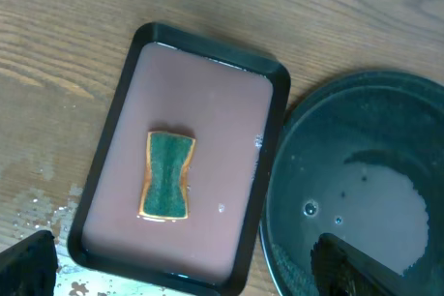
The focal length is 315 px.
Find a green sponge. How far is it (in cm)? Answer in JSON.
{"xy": [166, 176], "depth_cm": 34.1}
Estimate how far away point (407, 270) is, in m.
0.379
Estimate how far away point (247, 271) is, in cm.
34.1
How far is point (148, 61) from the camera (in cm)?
37.8
